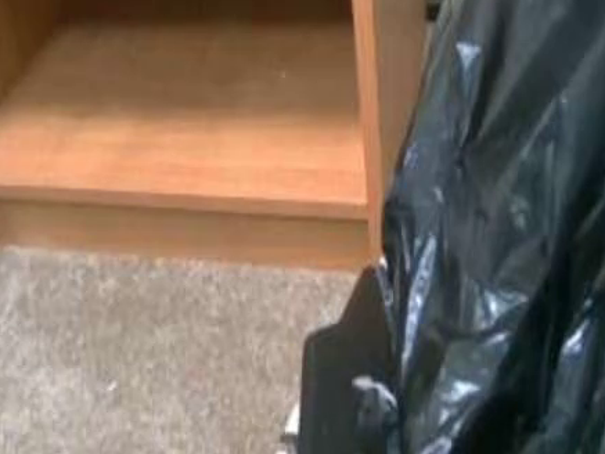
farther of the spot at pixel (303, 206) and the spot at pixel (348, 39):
The spot at pixel (348, 39)
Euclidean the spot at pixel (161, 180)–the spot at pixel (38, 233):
0.143 meters
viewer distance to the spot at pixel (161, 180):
0.560 meters
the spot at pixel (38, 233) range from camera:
0.620 meters
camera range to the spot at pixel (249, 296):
0.561 meters
